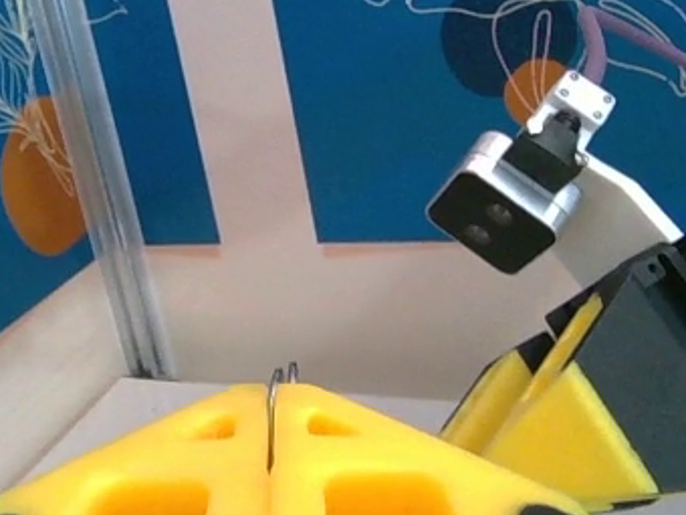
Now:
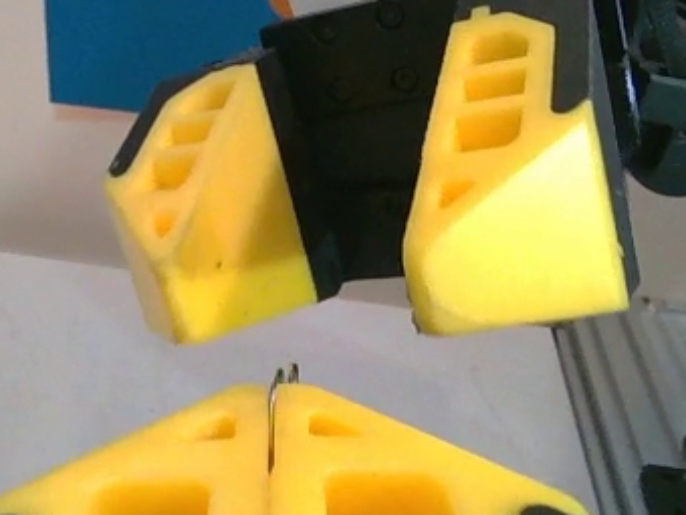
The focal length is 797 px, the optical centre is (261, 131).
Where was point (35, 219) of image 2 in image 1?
[318, 357]
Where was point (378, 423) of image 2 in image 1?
on the gripper
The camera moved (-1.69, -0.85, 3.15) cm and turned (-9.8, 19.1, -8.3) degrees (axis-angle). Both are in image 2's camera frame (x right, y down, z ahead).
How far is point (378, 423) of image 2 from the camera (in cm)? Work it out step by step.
Match in image 1: it moves with the camera, so can't triangulate
Depth ≈ 8.0 cm
